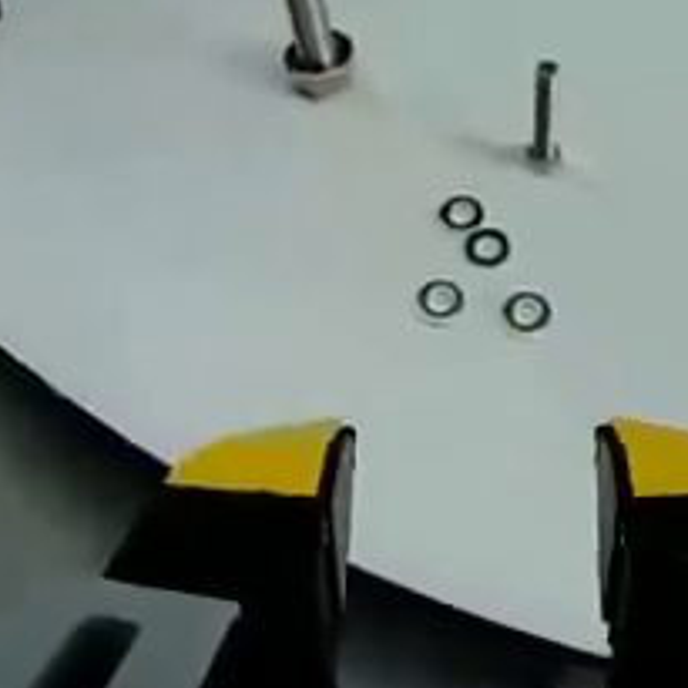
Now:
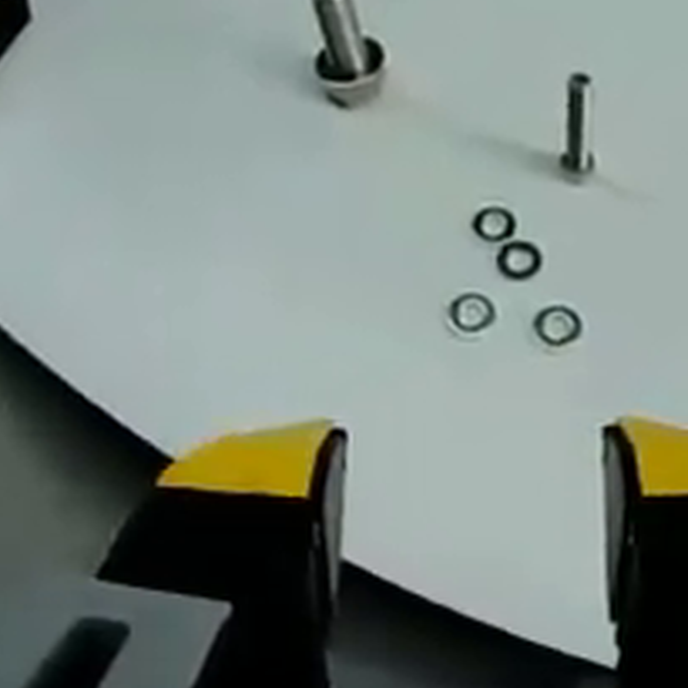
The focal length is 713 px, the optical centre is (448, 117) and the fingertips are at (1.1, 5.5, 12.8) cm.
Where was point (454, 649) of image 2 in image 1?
[444, 645]
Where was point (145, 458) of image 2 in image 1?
[130, 457]
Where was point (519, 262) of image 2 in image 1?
[487, 249]
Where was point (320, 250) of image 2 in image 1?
[289, 239]
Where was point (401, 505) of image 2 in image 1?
[400, 499]
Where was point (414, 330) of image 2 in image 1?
[384, 319]
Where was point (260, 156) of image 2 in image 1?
[227, 149]
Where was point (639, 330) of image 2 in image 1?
[609, 319]
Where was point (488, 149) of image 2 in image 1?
[455, 140]
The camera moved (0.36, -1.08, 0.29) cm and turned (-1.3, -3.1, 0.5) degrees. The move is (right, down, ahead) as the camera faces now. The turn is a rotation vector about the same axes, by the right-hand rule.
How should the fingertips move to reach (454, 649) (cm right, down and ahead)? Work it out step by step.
Same point in image 1: (444, 645)
Lens distortion: too large to triangulate
Estimated depth ≈ 19.9 cm
Right of the camera ≈ 0.2 cm
Down from the camera ≈ 18.7 cm
Offset = (right, down, depth) - fingertips = (0.2, 18.7, 19.9) - (1.1, 5.5, 12.8) = (-0.9, 13.2, 7.1) cm
Would closing now pinch that exact spot? no
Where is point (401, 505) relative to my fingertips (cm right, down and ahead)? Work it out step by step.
Same point in image 1: (400, 499)
Lens distortion: too large to triangulate
Estimated depth ≈ 23.3 cm
Right of the camera ≈ -1.8 cm
Down from the camera ≈ 14.2 cm
Offset = (right, down, depth) - fingertips = (-1.8, 14.2, 23.3) - (1.1, 5.5, 12.8) = (-2.9, 8.7, 10.5) cm
Would closing now pinch that exact spot? no
